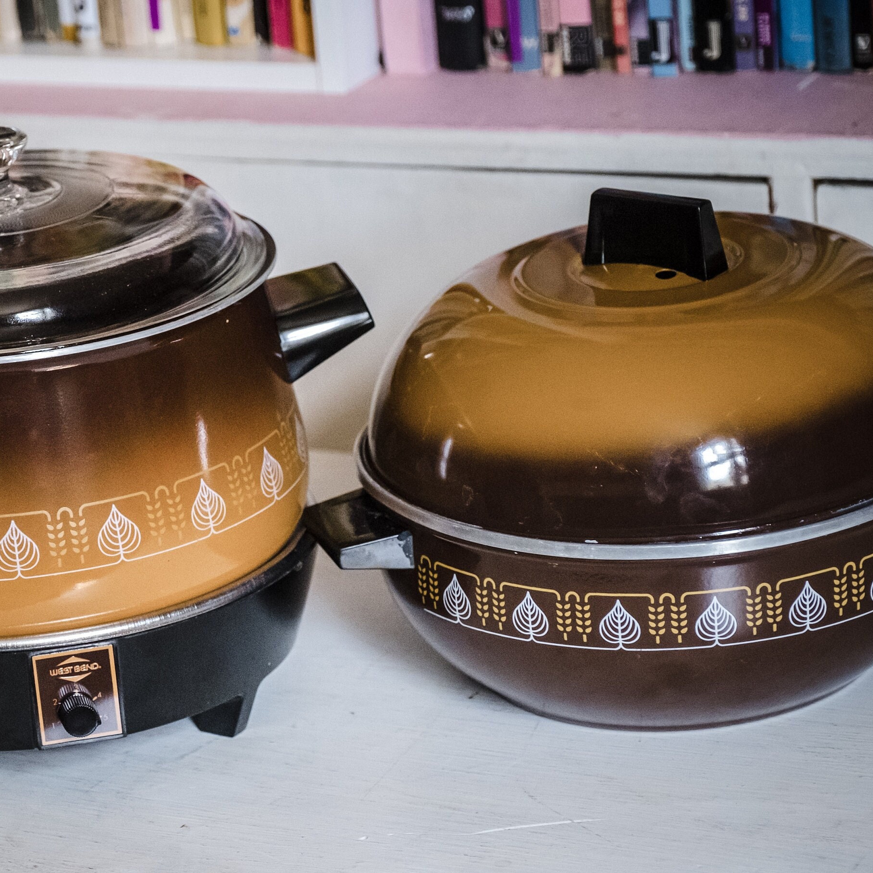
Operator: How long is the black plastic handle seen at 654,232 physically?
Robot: 6.4 centimetres
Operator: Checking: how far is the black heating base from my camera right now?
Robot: 102.1 centimetres
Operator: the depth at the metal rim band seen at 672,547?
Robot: 97.3 centimetres
